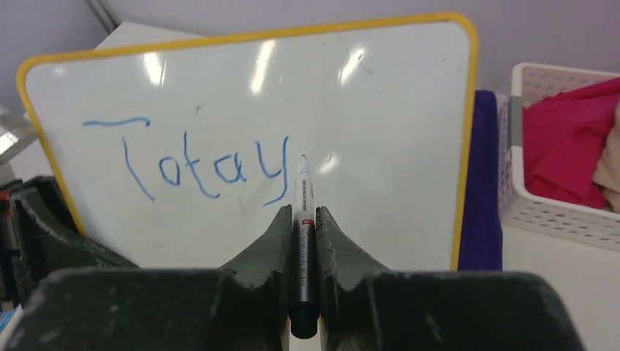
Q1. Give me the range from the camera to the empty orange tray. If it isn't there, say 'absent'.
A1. absent

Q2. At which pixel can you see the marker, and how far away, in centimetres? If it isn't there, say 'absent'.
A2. column 304, row 212, 14.0 cm

